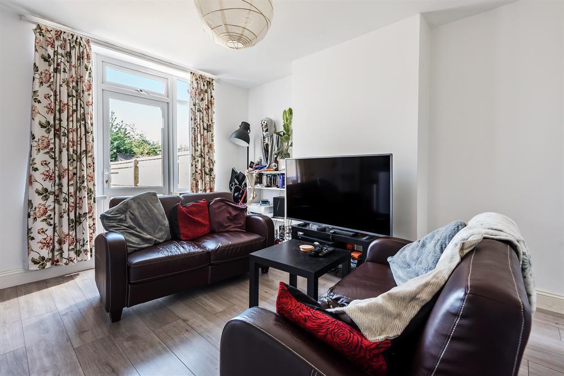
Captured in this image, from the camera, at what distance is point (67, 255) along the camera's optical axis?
9.02 feet

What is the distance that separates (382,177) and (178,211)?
79.9 inches

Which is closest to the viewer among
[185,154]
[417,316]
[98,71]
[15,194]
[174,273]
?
[417,316]

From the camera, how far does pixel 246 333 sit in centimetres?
88

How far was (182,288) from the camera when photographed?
2211mm

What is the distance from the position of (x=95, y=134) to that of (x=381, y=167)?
3255mm

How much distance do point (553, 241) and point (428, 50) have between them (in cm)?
205

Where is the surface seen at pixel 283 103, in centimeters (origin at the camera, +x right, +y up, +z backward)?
(3, 133, -416)

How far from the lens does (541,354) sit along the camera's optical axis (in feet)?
5.36

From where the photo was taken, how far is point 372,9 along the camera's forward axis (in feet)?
7.89

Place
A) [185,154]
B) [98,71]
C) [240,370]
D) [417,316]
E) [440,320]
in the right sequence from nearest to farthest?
[440,320] → [417,316] → [240,370] → [98,71] → [185,154]

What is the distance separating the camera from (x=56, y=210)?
2.68 m

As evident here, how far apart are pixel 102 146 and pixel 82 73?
2.66 feet

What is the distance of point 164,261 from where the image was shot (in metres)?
2.10

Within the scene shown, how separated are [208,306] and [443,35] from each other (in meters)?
3.39

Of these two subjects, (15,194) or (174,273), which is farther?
(15,194)

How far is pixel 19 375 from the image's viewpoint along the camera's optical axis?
143 cm

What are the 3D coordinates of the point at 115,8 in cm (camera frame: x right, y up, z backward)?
(-152, 164, -241)

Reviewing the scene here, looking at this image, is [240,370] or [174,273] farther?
[174,273]

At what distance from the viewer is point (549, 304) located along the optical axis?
218 centimetres

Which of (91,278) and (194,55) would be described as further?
(194,55)

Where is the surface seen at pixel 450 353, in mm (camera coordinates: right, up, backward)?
(367, -361, -575)

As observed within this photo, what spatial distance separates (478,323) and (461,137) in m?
2.54
